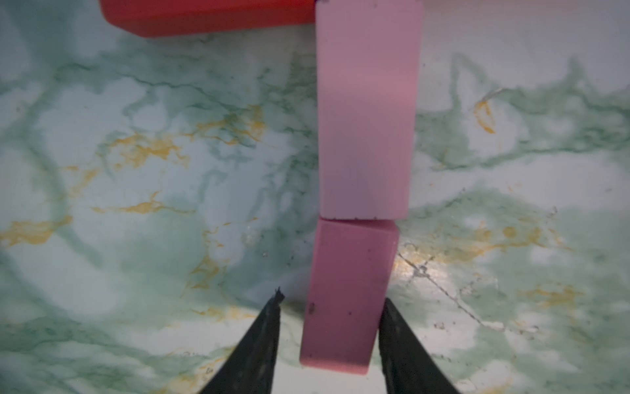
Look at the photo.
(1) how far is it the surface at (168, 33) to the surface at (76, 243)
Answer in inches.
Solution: Somewhere around 3.7 in.
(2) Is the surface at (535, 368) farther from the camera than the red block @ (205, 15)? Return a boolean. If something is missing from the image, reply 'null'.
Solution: True
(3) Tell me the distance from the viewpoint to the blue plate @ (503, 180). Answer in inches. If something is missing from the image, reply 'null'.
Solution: null
